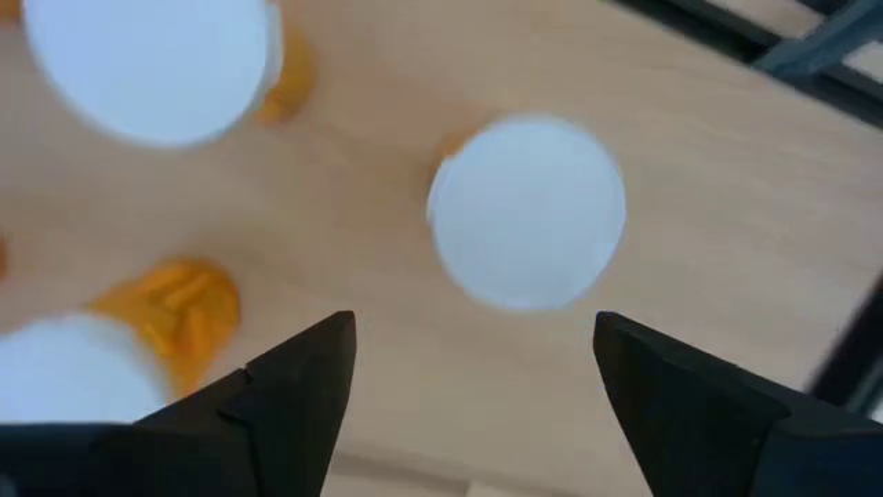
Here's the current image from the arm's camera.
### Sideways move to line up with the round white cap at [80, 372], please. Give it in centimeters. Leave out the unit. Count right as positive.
-10.1

